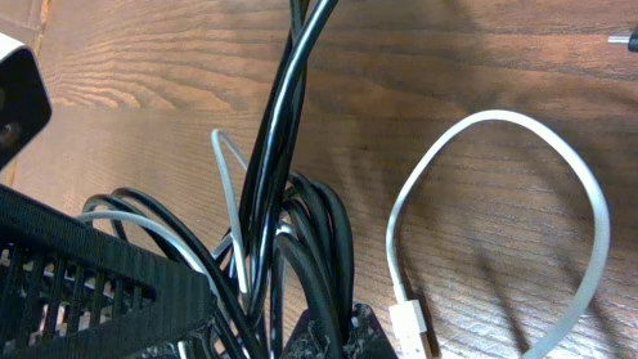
Q: Checking: how far is the spot at 373,169 from my camera right now?
A: around 20.3 cm
Q: Given the spot at 610,178 and the spot at 389,297, return the one farther from the camera.
A: the spot at 389,297
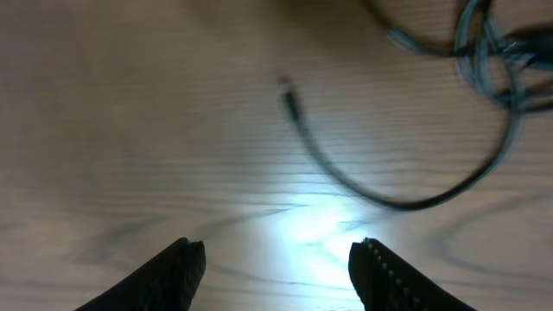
Q: Checking: how far is the spot at 47,277 from my camera right now?
A: around 27.3 cm
Q: Given the spot at 494,79 and the spot at 234,217, return the one farther from the camera.
A: the spot at 234,217
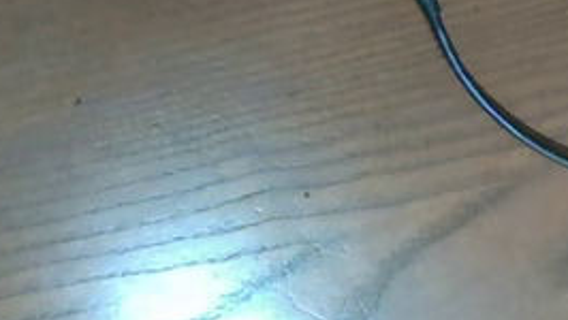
Q: Checking: how far is the spot at 165,75 from my camera right now?
A: around 25.0 cm
